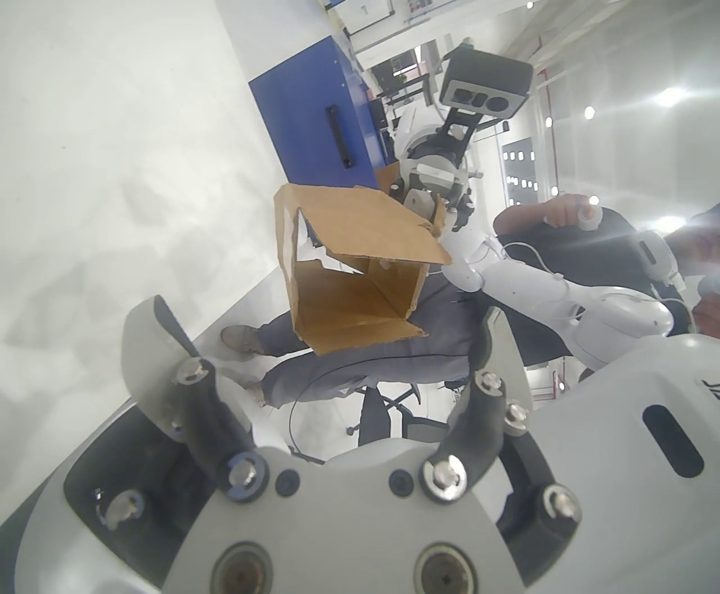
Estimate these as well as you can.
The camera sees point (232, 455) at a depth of 0.06 m.
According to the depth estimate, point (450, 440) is 0.07 m from the camera.
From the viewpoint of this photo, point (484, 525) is 0.05 m away.
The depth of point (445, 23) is 4.19 m.
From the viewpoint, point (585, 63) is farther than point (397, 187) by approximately 4.10 m.
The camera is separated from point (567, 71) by 4.75 m.
